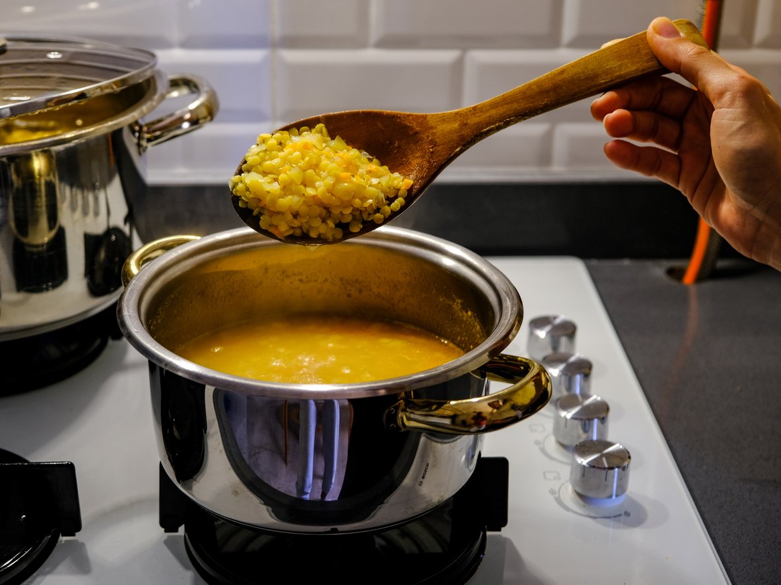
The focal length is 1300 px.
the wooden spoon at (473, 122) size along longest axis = 299 mm.
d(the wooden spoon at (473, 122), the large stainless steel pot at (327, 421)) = 233 mm.
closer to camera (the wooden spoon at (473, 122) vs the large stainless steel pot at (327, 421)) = The large stainless steel pot.
